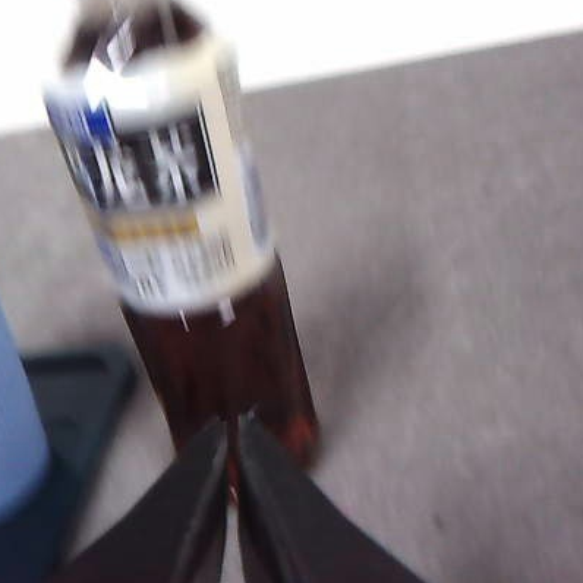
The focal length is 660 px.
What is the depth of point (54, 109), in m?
0.176
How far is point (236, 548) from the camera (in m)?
0.252
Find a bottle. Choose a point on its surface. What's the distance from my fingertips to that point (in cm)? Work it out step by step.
Where the fingertips would meet: pixel (233, 438), depth: about 12.3 cm
Bottle: pixel (144, 103), depth: about 16.8 cm
Forward = object depth - fingertip depth = 16.8 - 12.3 = 4.5 cm
Right of the fingertips: about -2.2 cm
Down from the fingertips: about -7.5 cm
Straight-line distance = sqrt(forward^2 + right^2 + down^2) = sqrt(4.5^2 + (-2.2)^2 + (-7.5)^2) = 9.0 cm
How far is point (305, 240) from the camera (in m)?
0.422
